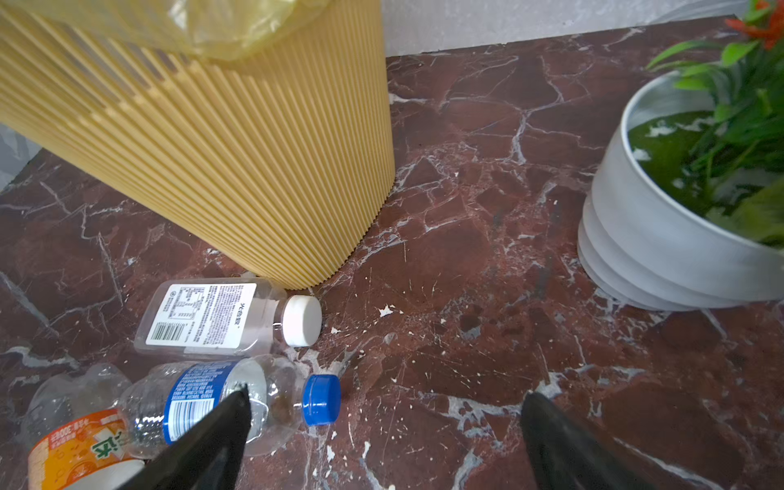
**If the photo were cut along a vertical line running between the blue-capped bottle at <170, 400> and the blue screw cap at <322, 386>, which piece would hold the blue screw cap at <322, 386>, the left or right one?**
right

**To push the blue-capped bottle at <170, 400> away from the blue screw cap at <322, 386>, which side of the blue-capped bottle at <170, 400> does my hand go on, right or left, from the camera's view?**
right

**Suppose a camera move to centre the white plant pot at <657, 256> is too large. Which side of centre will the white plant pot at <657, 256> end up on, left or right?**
left

